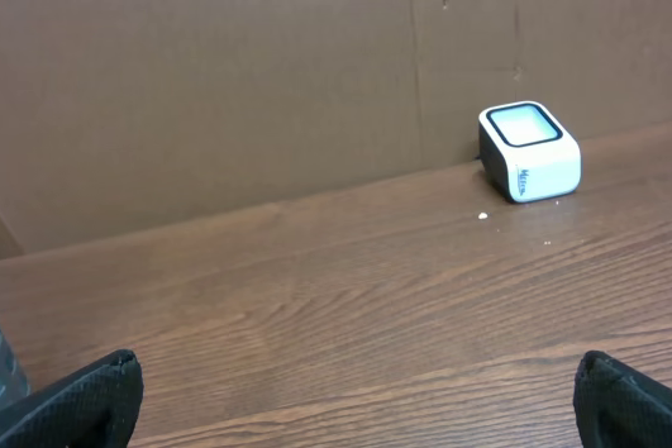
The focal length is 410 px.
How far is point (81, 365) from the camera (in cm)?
37.8
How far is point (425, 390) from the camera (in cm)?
29.2
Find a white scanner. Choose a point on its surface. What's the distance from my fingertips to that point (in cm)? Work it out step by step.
Where the fingertips would meet: pixel (348, 374), depth ≈ 9.5 cm
White scanner: pixel (528, 151), depth ≈ 47.9 cm
Ahead = object depth - fingertip depth = 47.9 - 9.5 = 38.4 cm
Right of the fingertips ≈ 20.7 cm
Down from the fingertips ≈ -12.5 cm
Total distance = √(ahead² + right² + down²) = √(38.4² + 20.7² + (-12.5)²) = 45.4 cm
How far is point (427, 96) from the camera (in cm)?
59.2
